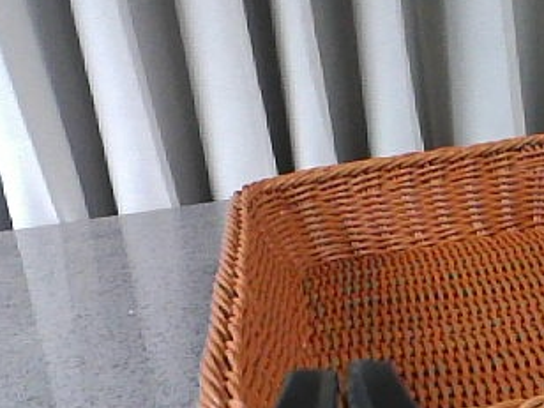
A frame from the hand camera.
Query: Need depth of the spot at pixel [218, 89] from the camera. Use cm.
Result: 74.4
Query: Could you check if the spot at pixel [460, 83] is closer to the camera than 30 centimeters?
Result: no
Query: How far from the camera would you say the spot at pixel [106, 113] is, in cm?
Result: 75.8
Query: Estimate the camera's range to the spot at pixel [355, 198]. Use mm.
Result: 552
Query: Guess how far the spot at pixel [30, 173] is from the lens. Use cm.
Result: 76.7
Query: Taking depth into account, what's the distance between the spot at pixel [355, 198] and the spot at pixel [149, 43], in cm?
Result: 28.1
